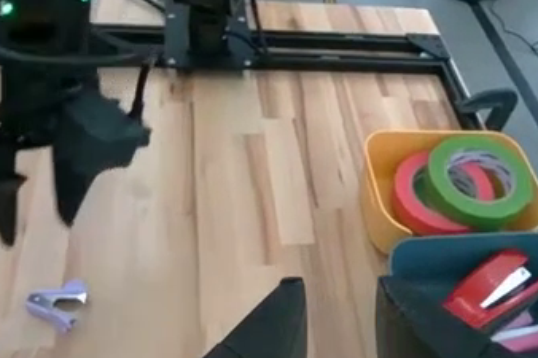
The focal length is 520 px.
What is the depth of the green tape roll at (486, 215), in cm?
57.8
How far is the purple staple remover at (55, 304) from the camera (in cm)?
47.3
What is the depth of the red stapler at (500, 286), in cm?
51.1
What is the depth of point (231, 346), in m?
0.072
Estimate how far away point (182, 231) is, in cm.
58.7
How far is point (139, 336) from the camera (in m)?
0.508
